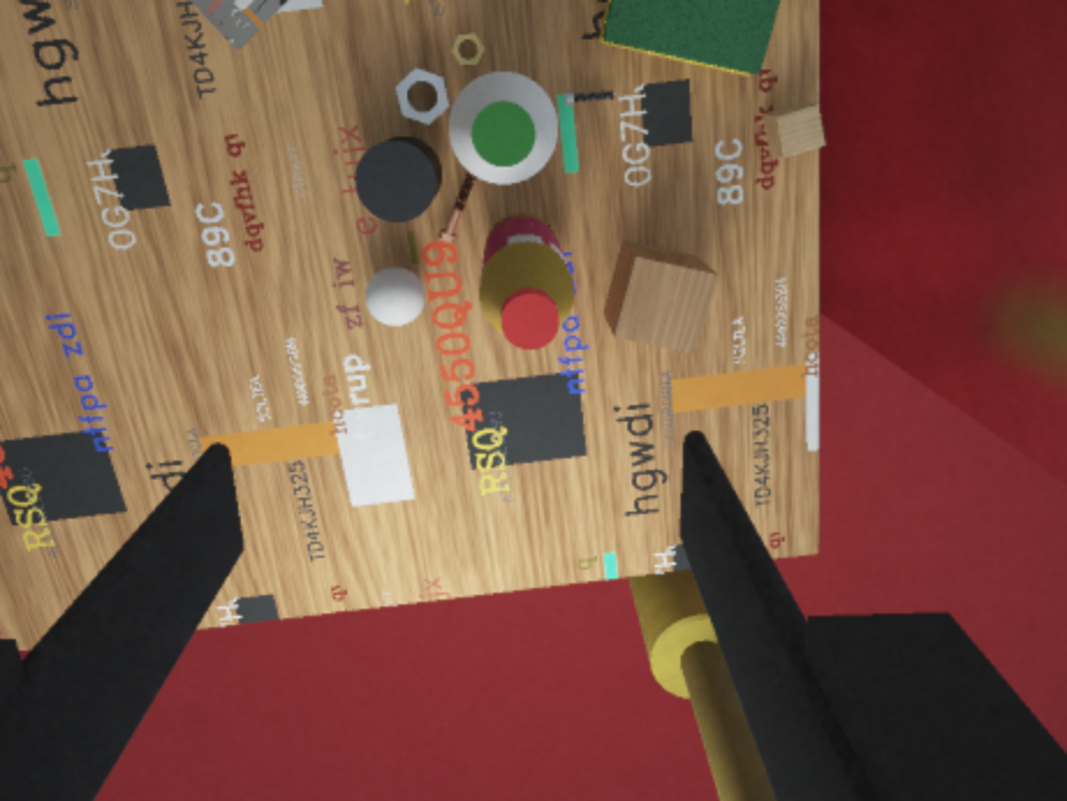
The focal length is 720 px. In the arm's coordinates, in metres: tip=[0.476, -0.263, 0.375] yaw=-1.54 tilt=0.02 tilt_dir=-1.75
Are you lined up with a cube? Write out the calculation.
Cube: pixel (658, 297)
Going straight down, the gripper lands at: (493, 185)
Gap right in the image ~ 0.109 m
Gap up in the image ~ -0.071 m
Image right, in the arm's axes = (cos(yaw), sin(yaw)) = (cos(-1.54), sin(-1.54)) = (0.031, -1.000)
Image up, in the arm's axes = (-sin(yaw), cos(yaw)) = (1.000, 0.031)
Move = gap right * image right + gap up * image up = 0.109 * (0.031, -1.000) + (-0.071) * (1.000, 0.031) = (-0.068, -0.111) m
Goal = tip + move = (0.476, -0.263) + (-0.068, -0.111) = (0.408, -0.374) m
Distance to move = sqrt((-0.068)**2 + (-0.111)**2) = 0.130 m
Lined up (within 0.02 m)? 0.130 >= 0.02, so no
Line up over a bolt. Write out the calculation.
Bolt: pixel (457, 211)
Going straight down, the gripper lands at: (493, 185)
Gap right in the image ~ -0.027 m
Gap up in the image ~ -0.017 m
Image right, in the arm's axes = (cos(yaw), sin(yaw)) = (cos(-1.54), sin(-1.54)) = (0.031, -1.000)
Image up, in the arm's axes = (-sin(yaw), cos(yaw)) = (1.000, 0.031)
Move = gap right * image right + gap up * image up = -0.027 * (0.031, -1.000) + (-0.017) * (1.000, 0.031) = (-0.018, 0.026) m
Goal = tip + move = (0.476, -0.263) + (-0.018, 0.026) = (0.458, -0.237) m
Distance to move = sqrt((-0.018)**2 + 0.026**2) = 0.032 m
Already lined up (within 0.02 m)? 0.032 >= 0.02, so no
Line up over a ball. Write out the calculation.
Ball: pixel (394, 295)
Going straight down, the gripper lands at: (493, 185)
Gap right in the image ~ -0.070 m
Gap up in the image ~ -0.069 m
Image right, in the arm's axes = (cos(yaw), sin(yaw)) = (cos(-1.54), sin(-1.54)) = (0.031, -1.000)
Image up, in the arm's axes = (-sin(yaw), cos(yaw)) = (1.000, 0.031)
Move = gap right * image right + gap up * image up = -0.070 * (0.031, -1.000) + (-0.069) * (1.000, 0.031) = (-0.071, 0.068) m
Goal = tip + move = (0.476, -0.263) + (-0.071, 0.068) = (0.405, -0.195) m
Distance to move = sqrt((-0.071)**2 + 0.068**2) = 0.098 m
Already lined up (within 0.02 m)? 0.098 >= 0.02, so no
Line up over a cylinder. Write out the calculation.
Cylinder: pixel (399, 179)
Going straight down, the gripper lands at: (493, 185)
Gap right in the image ~ -0.060 m
Gap up in the image ~ 0.012 m
Image right, in the arm's axes = (cos(yaw), sin(yaw)) = (cos(-1.54), sin(-1.54)) = (0.031, -1.000)
Image up, in the arm's axes = (-sin(yaw), cos(yaw)) = (1.000, 0.031)
Move = gap right * image right + gap up * image up = -0.060 * (0.031, -1.000) + 0.012 * (1.000, 0.031) = (0.010, 0.060) m
Goal = tip + move = (0.476, -0.263) + (0.010, 0.060) = (0.486, -0.203) m
Distance to move = sqrt(0.010**2 + 0.060**2) = 0.061 m
Already lined up (within 0.02 m)? 0.061 >= 0.02, so no
